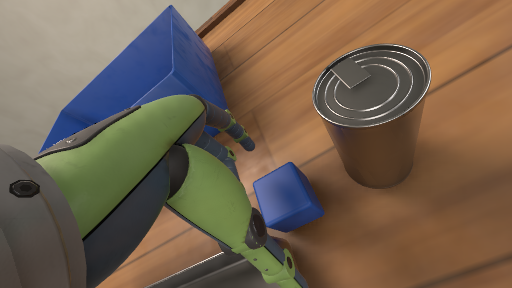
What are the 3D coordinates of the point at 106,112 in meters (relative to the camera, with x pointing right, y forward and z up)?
(-0.434, 0.579, 0.091)

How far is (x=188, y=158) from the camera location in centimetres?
8.1

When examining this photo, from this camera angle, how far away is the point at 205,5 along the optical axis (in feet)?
8.363

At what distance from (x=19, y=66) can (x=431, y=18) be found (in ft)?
12.926

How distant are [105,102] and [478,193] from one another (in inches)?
28.90

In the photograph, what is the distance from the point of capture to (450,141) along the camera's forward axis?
182 millimetres

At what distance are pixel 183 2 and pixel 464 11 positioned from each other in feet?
9.743

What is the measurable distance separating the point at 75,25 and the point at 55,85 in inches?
37.49

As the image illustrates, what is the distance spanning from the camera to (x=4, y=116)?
284.5 cm

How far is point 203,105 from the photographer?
0.401 feet

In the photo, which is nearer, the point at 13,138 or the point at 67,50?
the point at 67,50

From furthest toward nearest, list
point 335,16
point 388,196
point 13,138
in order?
1. point 13,138
2. point 335,16
3. point 388,196

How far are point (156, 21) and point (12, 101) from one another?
386.8cm

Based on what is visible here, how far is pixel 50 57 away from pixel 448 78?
373.1 centimetres

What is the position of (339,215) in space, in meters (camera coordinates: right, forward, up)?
(0.084, 0.201, -0.072)

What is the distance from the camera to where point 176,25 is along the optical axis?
0.376m

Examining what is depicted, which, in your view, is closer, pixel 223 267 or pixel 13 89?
pixel 223 267

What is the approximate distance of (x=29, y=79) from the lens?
8.540 feet

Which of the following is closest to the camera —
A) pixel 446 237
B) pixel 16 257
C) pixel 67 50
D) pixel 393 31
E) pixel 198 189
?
pixel 16 257

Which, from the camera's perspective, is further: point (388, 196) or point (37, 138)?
point (37, 138)

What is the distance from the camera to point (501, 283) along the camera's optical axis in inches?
5.27

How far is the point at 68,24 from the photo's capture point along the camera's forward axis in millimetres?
2315

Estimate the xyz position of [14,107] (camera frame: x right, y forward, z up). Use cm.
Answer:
(-338.3, 279.6, 51.1)
